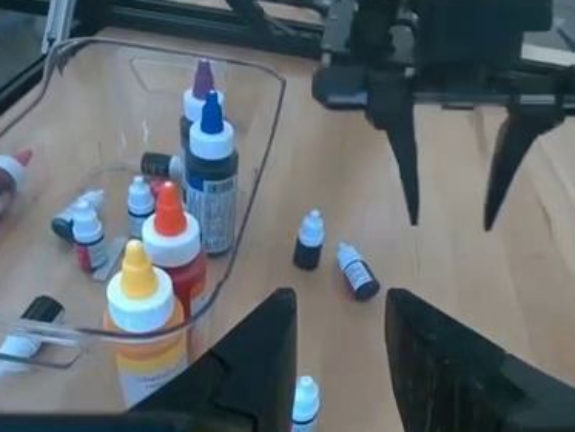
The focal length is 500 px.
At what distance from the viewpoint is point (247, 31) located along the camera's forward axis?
2.131 feet

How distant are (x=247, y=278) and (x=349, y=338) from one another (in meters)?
0.082

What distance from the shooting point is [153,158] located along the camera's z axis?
415 mm

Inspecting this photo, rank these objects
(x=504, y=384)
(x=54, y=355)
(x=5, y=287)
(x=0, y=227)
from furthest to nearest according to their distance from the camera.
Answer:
(x=0, y=227) → (x=5, y=287) → (x=54, y=355) → (x=504, y=384)

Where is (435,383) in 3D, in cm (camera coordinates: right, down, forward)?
(2.3, 2.6, 7.7)

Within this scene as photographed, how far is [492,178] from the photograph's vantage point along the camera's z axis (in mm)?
305

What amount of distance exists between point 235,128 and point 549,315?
324mm

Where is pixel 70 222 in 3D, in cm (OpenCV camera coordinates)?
(-15.0, 0.5, 34.8)

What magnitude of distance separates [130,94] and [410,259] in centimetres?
34.0

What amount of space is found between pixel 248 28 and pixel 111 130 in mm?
265

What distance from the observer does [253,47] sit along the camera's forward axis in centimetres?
65.3

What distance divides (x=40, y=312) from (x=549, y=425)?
0.293 m

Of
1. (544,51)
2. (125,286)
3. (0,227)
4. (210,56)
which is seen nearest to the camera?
(125,286)

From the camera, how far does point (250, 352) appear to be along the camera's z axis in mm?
73

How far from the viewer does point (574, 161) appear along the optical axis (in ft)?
1.714

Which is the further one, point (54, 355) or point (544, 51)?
point (544, 51)

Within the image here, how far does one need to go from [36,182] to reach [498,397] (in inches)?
16.41

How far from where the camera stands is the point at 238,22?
0.663 meters

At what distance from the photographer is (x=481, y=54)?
261 millimetres

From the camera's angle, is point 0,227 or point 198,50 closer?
point 0,227

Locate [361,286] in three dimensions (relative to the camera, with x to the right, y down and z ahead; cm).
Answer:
(5.0, 4.7, 33.4)

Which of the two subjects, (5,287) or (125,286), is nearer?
(125,286)

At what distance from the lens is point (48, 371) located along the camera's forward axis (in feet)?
0.919
